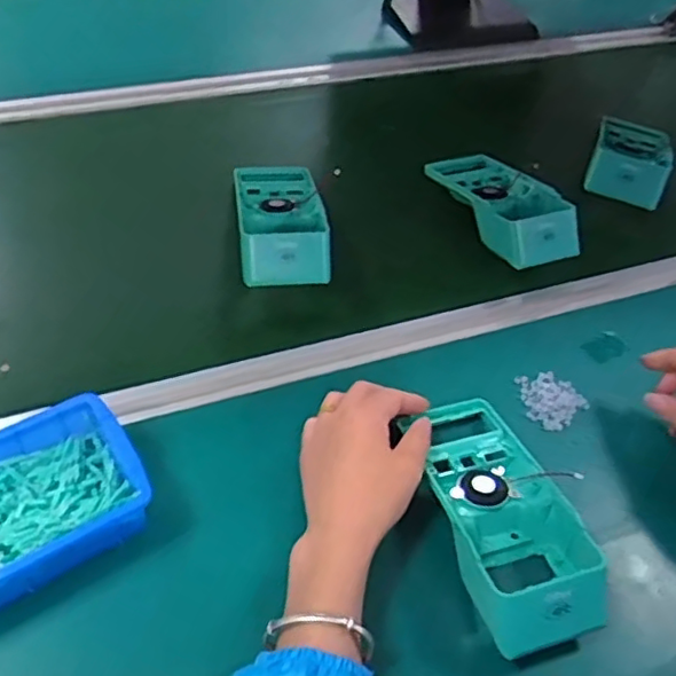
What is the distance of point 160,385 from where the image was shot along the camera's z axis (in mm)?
559

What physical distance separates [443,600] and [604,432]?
0.195 meters

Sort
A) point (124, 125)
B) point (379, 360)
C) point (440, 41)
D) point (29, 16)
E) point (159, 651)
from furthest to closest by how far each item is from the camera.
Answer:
point (29, 16)
point (440, 41)
point (124, 125)
point (379, 360)
point (159, 651)

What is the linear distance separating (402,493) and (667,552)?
201mm

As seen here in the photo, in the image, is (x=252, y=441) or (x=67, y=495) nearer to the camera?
(x=67, y=495)

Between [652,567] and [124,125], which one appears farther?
[124,125]

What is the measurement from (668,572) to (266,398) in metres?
0.319

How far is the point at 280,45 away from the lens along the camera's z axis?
3.452 ft

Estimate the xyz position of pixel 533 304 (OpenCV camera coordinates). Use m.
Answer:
(0.181, -0.031, 0.646)

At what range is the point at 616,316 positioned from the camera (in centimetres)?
64.4

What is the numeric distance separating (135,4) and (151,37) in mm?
50

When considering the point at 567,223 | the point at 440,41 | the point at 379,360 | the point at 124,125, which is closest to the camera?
the point at 379,360

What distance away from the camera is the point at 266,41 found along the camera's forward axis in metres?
1.051

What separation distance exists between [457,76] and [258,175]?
357mm

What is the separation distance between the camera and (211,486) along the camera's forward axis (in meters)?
0.513

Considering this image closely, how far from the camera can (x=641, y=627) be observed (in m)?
0.459

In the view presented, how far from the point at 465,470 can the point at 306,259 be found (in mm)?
233

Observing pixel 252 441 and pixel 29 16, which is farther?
pixel 29 16

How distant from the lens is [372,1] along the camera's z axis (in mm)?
973

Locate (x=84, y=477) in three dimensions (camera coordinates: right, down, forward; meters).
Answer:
(-0.173, 0.095, 0.475)

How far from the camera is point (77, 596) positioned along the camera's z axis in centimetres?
44.6

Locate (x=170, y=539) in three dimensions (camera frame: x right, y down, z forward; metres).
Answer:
(-0.117, 0.140, 0.485)

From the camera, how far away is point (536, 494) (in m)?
0.492
